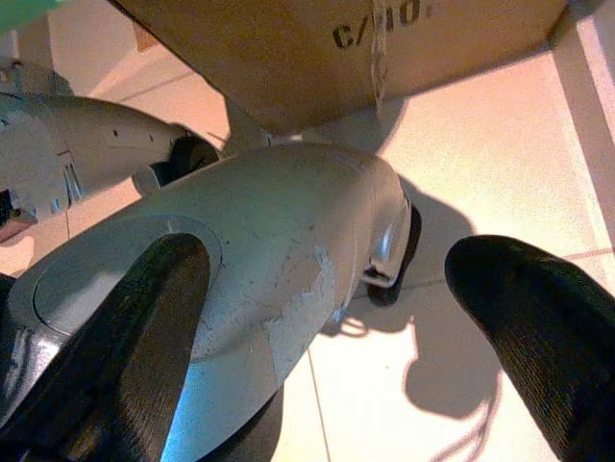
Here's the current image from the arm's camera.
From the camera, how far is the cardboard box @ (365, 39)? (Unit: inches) 19.1 in
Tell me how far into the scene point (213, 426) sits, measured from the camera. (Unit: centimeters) 11.7 cm
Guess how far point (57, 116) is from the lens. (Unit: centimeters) 29.5 cm
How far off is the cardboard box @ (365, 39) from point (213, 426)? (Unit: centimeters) 48.3 cm
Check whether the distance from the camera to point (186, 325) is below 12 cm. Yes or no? yes
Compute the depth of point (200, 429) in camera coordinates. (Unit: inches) 4.5 in
